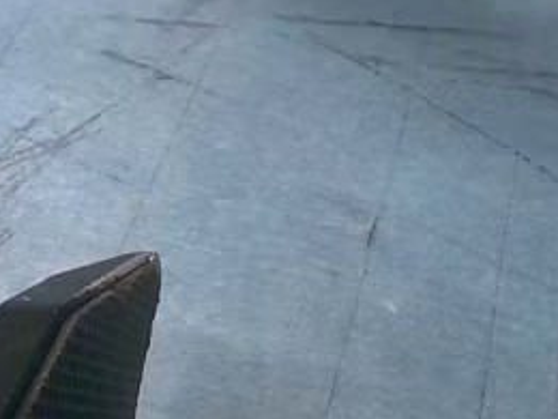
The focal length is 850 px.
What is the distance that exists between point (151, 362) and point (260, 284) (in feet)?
0.066

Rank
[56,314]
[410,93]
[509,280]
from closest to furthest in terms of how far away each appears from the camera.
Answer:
[56,314]
[509,280]
[410,93]

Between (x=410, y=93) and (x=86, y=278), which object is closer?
(x=86, y=278)

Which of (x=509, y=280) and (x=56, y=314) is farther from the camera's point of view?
(x=509, y=280)

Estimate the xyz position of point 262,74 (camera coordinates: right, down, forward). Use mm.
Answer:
(-3, -25, 157)

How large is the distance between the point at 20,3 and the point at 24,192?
0.045 m

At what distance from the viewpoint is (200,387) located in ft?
0.404

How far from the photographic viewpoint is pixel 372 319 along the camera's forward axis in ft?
0.424

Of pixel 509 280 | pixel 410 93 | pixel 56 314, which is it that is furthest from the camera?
pixel 410 93

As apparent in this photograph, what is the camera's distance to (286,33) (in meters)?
0.163

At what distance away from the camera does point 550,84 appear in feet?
0.513

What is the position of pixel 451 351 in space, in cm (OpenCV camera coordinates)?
(2.6, 2.1, 12.6)

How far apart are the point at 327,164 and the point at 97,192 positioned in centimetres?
3.8

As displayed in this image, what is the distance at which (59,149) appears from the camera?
0.147 metres

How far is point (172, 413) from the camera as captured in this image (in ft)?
0.397

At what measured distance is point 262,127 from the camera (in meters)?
0.149

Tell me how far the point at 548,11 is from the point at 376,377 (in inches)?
3.45

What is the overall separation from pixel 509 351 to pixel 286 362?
0.034 meters

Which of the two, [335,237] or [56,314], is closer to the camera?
[56,314]

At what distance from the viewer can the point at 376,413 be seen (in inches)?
4.76

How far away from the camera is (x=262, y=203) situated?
0.462ft

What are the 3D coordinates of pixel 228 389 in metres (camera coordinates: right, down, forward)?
(-0.007, 0.026, 0.123)

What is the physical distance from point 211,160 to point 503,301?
54mm
